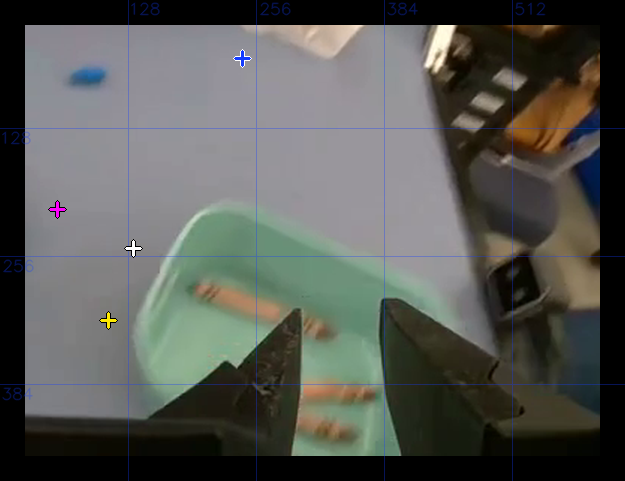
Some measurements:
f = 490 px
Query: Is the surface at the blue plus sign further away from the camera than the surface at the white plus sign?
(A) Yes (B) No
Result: A
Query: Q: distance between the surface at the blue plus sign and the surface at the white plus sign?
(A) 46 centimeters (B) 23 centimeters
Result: B
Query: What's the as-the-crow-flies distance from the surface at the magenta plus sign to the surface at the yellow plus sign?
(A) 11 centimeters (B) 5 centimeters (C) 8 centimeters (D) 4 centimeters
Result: C
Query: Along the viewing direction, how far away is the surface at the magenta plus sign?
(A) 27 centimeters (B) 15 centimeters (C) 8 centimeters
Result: A
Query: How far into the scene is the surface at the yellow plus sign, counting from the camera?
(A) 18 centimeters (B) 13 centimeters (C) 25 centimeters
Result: C
